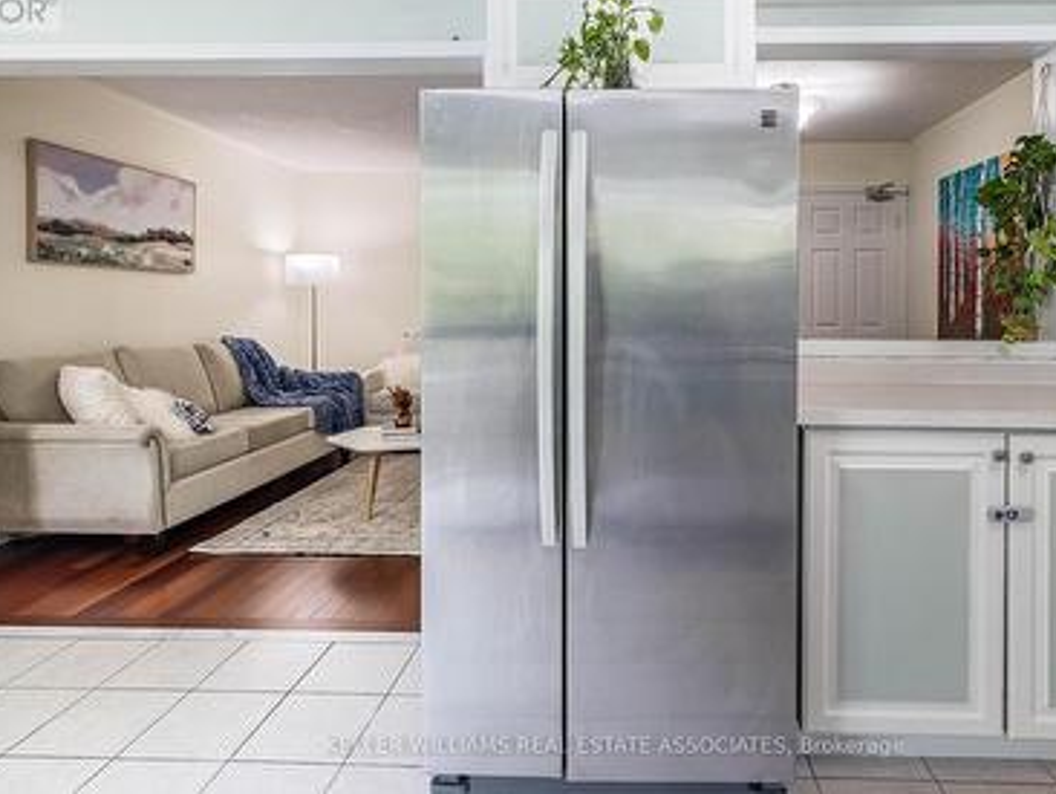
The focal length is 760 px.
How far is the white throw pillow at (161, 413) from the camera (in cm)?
397.5
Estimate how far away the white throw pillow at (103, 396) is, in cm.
377.0
